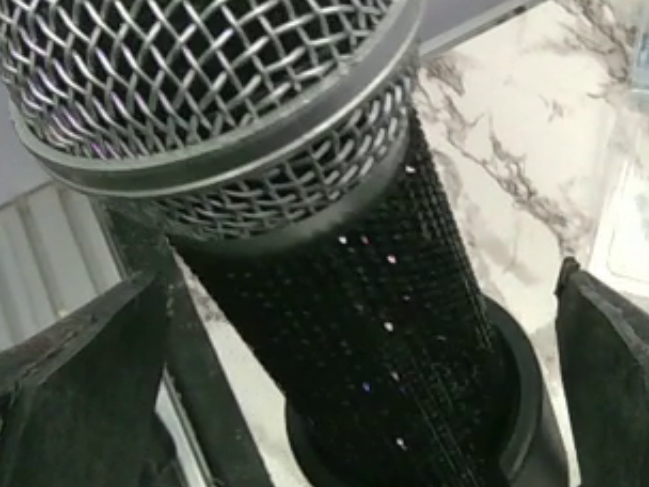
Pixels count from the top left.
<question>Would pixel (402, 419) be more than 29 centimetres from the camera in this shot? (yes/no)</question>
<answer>no</answer>
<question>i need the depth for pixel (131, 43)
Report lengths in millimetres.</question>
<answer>89</answer>
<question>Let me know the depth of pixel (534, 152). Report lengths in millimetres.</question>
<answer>554</answer>
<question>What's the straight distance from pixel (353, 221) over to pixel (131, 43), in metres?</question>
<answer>0.033</answer>
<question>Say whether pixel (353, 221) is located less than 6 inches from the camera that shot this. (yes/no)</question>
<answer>yes</answer>
